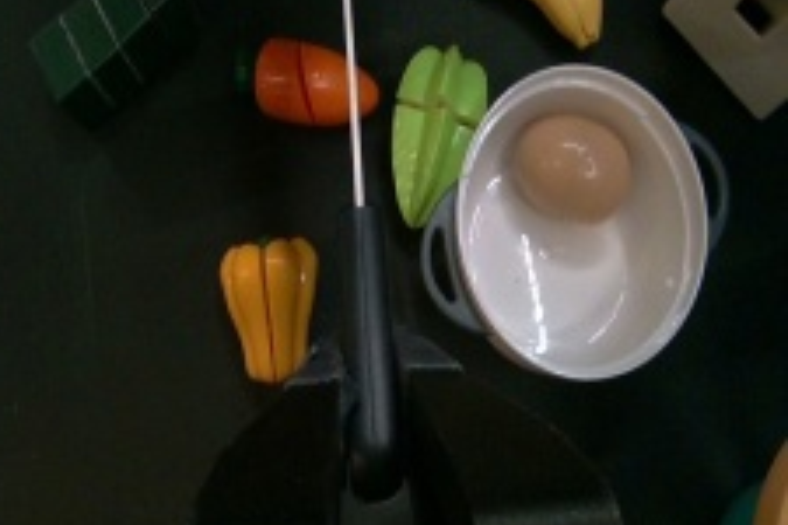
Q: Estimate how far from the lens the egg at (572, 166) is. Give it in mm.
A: Roughly 278 mm.
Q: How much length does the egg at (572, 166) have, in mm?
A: Around 56 mm, longest side.
